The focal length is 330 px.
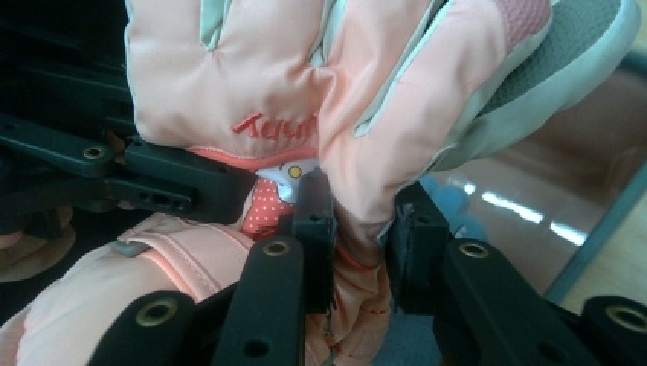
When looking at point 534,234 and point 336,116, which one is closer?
point 336,116

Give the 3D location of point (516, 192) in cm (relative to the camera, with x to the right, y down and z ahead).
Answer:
(12.9, 0.6, 21.9)

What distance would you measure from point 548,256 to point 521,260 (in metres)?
0.014

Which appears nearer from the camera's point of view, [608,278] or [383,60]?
[383,60]

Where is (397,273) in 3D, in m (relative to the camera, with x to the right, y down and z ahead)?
(0.019, 0.023, 0.084)

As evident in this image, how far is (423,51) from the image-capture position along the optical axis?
71 millimetres

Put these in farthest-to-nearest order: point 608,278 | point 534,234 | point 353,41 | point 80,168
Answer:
point 534,234 > point 608,278 > point 80,168 > point 353,41

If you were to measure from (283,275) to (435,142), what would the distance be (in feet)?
0.149

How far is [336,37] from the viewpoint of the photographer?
81 millimetres

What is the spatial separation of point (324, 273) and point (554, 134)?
203 mm

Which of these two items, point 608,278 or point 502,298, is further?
point 608,278

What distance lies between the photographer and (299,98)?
0.089 metres

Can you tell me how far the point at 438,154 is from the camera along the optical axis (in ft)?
0.266

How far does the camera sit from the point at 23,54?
0.402 feet

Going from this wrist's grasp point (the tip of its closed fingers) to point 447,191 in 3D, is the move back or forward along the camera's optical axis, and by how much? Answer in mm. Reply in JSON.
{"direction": "forward", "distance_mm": 128}

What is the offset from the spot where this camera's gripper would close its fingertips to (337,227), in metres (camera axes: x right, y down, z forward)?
(-0.005, 0.004, -0.020)

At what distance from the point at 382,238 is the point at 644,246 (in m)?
0.177

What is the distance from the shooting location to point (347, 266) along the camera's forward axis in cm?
9.4

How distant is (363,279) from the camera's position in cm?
9.5

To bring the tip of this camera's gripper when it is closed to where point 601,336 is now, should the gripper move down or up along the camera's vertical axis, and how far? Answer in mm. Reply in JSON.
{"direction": "down", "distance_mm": 17}

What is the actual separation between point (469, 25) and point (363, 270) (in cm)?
6.6

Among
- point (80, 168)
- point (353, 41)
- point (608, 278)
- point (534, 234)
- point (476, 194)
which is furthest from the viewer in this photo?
point (476, 194)

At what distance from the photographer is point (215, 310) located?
0.205 feet

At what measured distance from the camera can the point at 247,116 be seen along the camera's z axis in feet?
0.294

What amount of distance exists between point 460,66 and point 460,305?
1.88 inches

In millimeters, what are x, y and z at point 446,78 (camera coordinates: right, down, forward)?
(26, -22, 69)

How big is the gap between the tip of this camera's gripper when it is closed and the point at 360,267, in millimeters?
24
